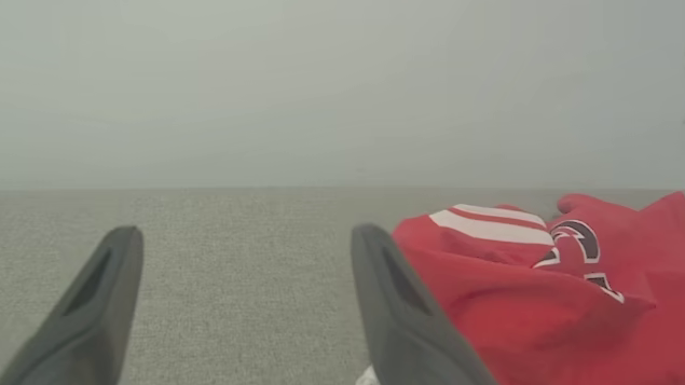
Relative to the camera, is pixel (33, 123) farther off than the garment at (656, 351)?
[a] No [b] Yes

[b] Yes

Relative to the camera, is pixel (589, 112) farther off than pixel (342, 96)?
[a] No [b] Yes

[b] Yes

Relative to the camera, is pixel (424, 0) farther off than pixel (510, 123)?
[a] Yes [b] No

[b] No

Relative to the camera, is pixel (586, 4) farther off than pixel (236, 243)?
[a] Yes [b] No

[a] Yes

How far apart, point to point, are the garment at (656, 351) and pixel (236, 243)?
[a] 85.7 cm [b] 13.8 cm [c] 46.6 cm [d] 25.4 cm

[d] 25.4 cm

